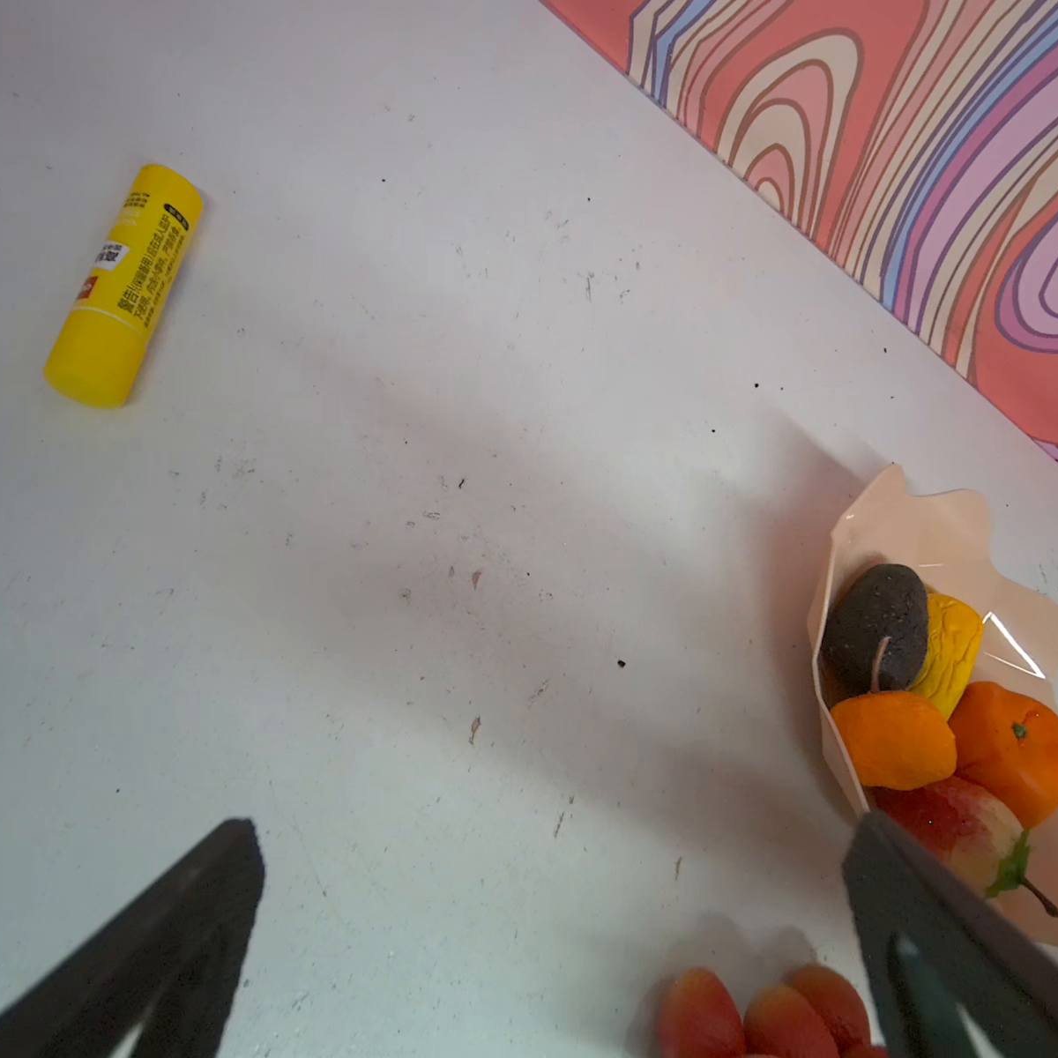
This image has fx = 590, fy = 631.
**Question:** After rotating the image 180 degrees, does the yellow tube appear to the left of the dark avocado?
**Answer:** no

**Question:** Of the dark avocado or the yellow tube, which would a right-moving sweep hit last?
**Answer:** the dark avocado

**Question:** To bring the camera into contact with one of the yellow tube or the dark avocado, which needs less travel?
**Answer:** the yellow tube

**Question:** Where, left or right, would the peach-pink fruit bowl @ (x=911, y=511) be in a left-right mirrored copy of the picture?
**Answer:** left

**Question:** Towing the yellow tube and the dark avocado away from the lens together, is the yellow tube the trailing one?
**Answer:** yes

